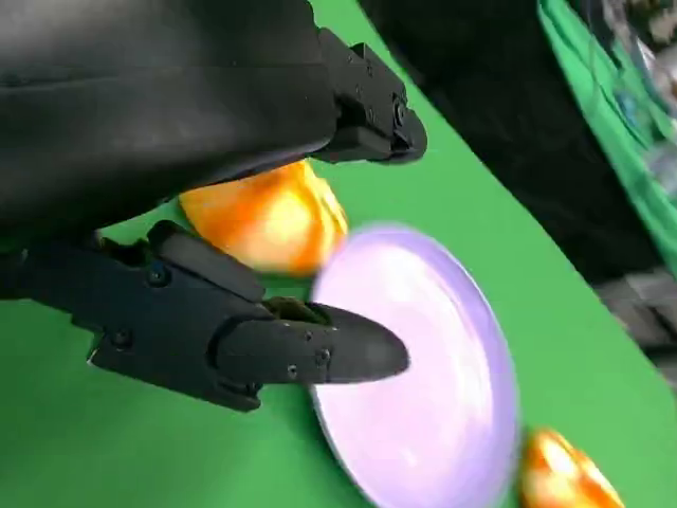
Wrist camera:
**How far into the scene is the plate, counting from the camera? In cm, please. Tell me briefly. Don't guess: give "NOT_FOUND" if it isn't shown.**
It's about 30 centimeters away.

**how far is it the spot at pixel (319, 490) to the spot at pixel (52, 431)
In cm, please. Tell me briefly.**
~13 centimeters

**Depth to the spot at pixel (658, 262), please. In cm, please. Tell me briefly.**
Somewhere near 90 centimeters.

